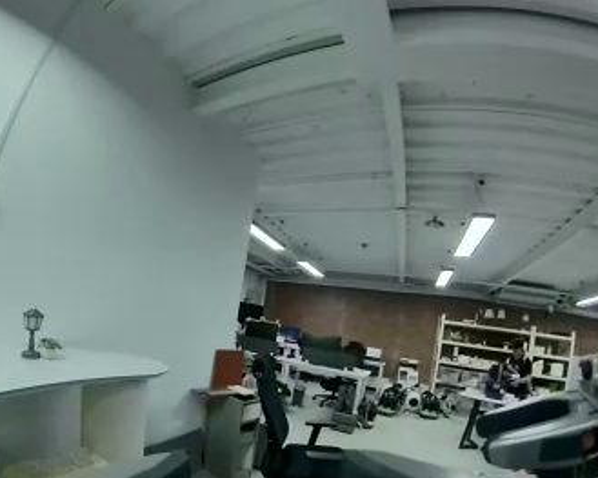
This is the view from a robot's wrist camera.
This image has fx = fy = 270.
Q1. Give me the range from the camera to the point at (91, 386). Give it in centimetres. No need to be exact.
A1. 81 centimetres

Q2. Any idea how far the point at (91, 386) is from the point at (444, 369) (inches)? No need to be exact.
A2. 250 inches

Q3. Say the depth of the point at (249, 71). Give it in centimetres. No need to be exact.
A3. 188 centimetres

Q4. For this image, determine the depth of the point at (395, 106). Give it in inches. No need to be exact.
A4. 70 inches

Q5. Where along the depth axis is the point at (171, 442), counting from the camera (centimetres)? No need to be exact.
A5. 153 centimetres

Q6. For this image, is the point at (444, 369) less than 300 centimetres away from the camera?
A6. no

